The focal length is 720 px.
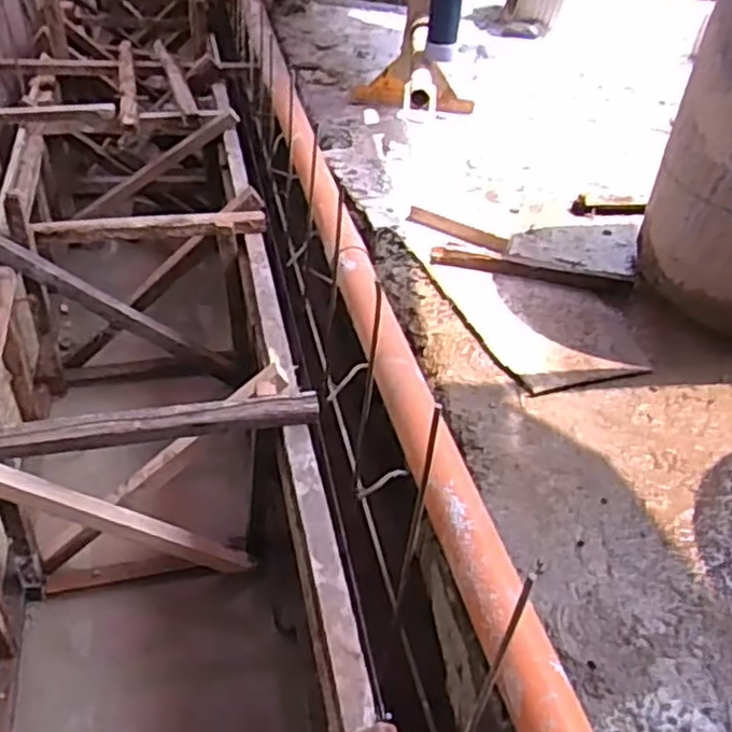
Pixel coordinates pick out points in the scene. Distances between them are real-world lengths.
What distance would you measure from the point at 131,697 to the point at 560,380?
1.013 metres

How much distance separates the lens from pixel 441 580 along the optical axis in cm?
109.0

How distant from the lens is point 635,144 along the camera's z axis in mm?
1992

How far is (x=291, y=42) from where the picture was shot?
2.552 meters

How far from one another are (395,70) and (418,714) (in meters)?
1.709

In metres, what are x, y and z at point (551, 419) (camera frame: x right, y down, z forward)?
(0.326, 0.093, 1.269)

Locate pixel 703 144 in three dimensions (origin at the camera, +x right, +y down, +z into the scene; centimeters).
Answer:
(60.1, -39.4, 128.9)

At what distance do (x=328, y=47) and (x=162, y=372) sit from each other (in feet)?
4.253

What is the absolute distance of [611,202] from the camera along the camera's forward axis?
1.710m

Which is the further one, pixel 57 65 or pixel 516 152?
pixel 57 65

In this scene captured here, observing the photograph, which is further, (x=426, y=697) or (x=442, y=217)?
(x=442, y=217)

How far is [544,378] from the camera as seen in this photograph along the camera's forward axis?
52.19 inches

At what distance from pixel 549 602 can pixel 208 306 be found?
181.8 centimetres

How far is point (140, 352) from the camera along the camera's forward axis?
198.5cm

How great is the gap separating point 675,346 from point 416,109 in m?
0.936

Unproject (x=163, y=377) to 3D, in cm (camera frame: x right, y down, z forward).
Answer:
(-58.5, 3.3, 208.5)

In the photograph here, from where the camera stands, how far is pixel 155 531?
140.6cm

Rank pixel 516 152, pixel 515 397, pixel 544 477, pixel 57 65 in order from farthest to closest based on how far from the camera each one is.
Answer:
pixel 57 65 > pixel 516 152 > pixel 515 397 > pixel 544 477

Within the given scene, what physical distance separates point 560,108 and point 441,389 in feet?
4.270

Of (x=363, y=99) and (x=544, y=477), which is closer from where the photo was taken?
(x=544, y=477)

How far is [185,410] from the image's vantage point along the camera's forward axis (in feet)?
4.166

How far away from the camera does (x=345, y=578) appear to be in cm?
110.0

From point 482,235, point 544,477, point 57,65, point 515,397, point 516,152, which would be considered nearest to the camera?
point 544,477
